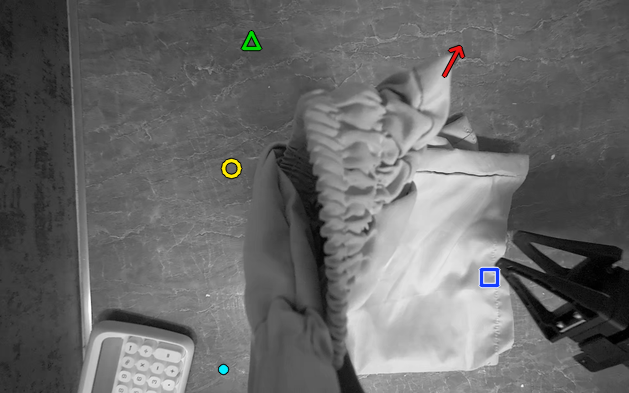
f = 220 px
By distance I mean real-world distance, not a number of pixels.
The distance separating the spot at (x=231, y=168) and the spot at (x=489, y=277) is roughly 396 mm.
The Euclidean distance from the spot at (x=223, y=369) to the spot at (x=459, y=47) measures 547 mm.
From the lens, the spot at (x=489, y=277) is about 321 mm away.
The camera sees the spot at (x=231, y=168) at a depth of 300 mm.
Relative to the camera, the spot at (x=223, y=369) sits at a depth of 324 mm.
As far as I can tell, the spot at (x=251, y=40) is 288 mm from the camera.
